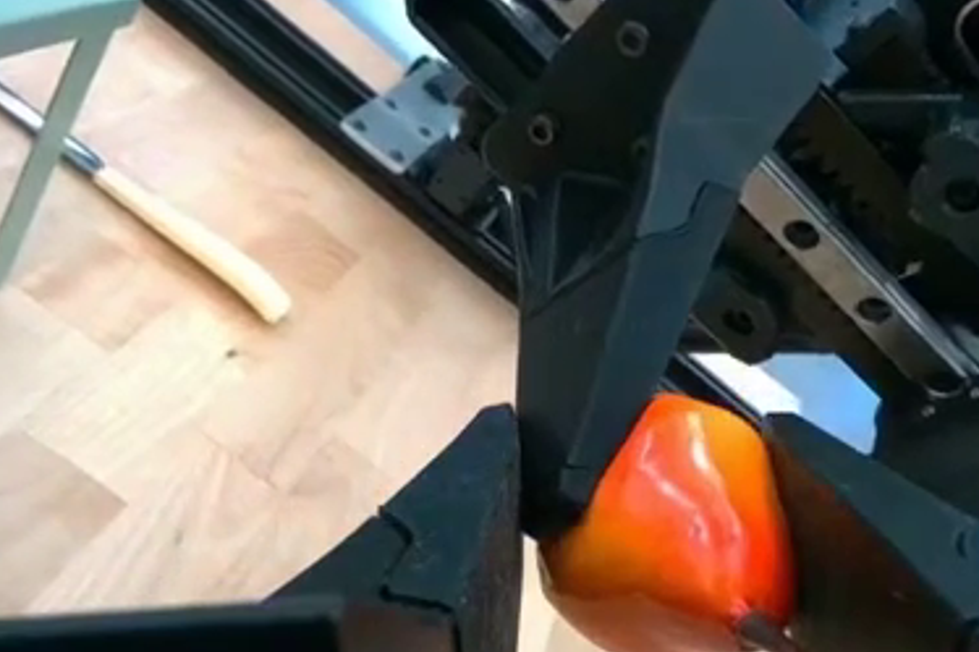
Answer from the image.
[request] Can you tell whether the orange-red fruit is broader than 5 cm?
[reply] Nope
